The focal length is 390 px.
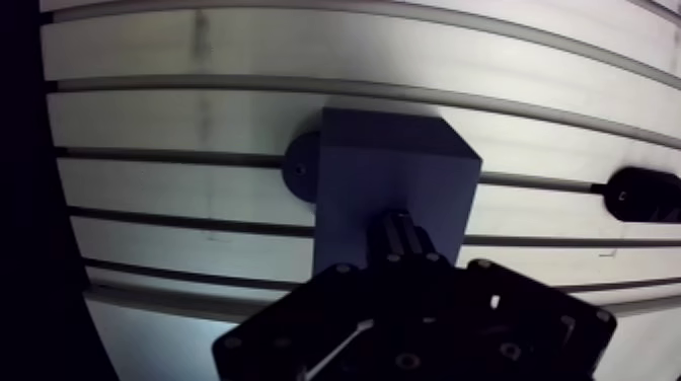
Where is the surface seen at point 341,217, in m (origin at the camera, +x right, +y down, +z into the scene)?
(0.007, 0.011, 0.180)

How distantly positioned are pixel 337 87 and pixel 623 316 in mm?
365

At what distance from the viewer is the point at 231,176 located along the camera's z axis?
0.818ft

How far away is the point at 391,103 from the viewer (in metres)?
0.23

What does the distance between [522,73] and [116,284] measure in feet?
1.15

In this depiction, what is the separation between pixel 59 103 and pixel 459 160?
0.856ft

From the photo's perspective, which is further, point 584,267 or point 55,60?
point 584,267

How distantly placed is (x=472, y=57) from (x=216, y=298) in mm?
257

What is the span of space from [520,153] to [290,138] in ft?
0.50

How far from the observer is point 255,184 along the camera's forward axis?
0.25 m

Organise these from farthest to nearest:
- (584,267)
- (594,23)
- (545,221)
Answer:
1. (584,267)
2. (545,221)
3. (594,23)

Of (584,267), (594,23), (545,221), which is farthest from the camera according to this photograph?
(584,267)

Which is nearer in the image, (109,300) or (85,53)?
(85,53)

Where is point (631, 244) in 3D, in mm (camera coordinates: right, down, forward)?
(286, 47, 279)

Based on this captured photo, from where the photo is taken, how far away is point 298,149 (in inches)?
9.05

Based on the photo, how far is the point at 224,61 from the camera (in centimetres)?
21.5

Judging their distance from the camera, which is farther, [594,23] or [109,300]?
[109,300]

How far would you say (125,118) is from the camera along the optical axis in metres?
0.23

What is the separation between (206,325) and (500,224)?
0.24 m

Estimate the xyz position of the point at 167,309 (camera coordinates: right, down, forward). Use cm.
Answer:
(-13.0, 9.4, 29.1)

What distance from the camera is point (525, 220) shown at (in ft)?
0.86

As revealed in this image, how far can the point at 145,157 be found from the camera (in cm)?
24.9

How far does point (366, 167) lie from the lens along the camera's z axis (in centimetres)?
17.0
